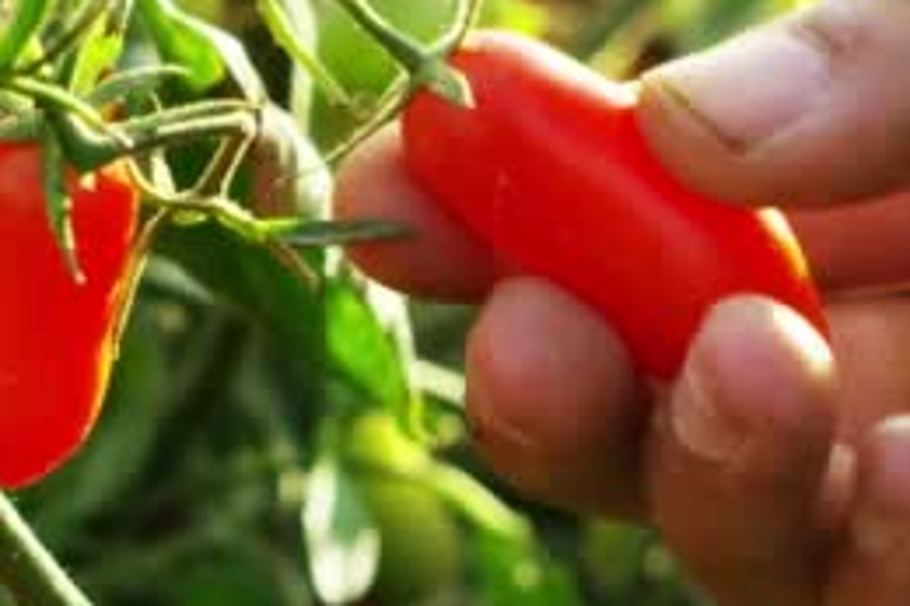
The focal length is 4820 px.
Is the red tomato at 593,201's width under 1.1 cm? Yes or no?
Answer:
No.
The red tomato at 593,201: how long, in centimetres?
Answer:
5.0 cm.
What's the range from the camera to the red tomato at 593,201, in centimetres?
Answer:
52.2 cm.
